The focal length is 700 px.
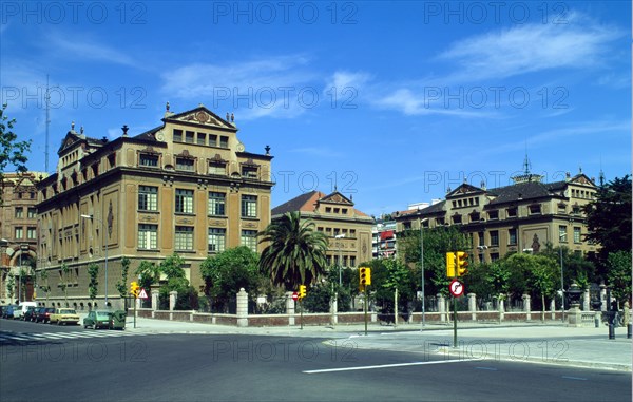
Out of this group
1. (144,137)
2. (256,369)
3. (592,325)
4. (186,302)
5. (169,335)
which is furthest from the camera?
(144,137)

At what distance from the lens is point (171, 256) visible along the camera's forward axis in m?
73.1

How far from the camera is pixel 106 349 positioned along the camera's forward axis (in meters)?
28.1

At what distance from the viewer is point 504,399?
1392cm

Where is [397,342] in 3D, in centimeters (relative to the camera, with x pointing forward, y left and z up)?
(3181, -367, -643)

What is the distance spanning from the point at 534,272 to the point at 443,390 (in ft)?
203

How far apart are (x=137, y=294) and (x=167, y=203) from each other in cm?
2762

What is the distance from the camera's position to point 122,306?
72688 millimetres

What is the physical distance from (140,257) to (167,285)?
634 centimetres

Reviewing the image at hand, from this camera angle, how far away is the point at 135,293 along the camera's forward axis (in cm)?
5059

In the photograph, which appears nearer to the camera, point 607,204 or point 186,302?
point 186,302

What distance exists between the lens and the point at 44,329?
48125mm

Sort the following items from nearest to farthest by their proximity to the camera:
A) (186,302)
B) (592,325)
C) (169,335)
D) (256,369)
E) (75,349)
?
(256,369), (75,349), (169,335), (592,325), (186,302)

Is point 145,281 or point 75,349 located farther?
point 145,281

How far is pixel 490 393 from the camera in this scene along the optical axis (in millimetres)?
14875

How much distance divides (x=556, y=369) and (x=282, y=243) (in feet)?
129

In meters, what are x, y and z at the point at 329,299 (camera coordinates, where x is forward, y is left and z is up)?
(58.75, -1.11, -8.24)

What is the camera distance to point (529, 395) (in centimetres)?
1459

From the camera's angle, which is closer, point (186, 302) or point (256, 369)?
point (256, 369)

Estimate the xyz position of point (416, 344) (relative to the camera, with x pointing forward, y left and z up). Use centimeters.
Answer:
(3025, -431, -621)

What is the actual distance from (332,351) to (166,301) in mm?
42115

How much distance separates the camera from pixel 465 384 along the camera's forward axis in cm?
1633

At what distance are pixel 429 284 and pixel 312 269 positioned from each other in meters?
17.2
